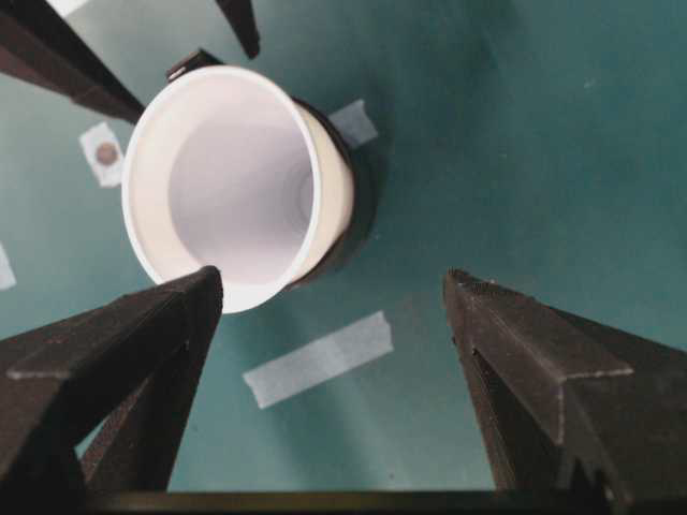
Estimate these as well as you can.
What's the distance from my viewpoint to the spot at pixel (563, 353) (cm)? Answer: 9.5 centimeters
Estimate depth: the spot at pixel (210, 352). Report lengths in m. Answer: 0.321 meters
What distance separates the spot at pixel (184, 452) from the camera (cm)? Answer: 32.7 centimeters
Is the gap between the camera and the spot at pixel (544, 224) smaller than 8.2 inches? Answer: nope
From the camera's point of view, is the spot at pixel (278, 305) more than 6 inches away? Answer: yep
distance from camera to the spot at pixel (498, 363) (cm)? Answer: 11.4 centimeters
